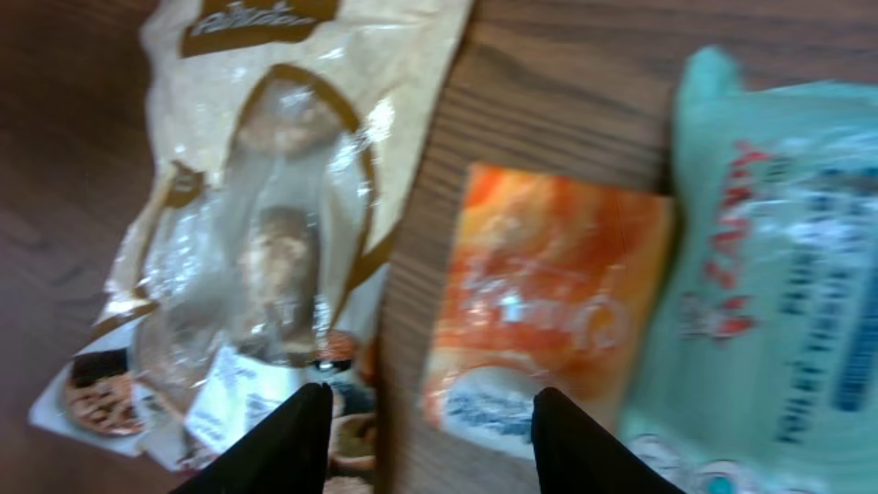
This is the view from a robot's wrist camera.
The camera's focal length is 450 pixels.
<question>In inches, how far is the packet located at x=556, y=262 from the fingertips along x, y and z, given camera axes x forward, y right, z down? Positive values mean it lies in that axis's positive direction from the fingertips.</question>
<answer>(0.7, 1.2, -1.2)</answer>
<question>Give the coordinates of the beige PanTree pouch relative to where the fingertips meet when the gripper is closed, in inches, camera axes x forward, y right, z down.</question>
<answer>(1.9, -1.8, -3.4)</answer>
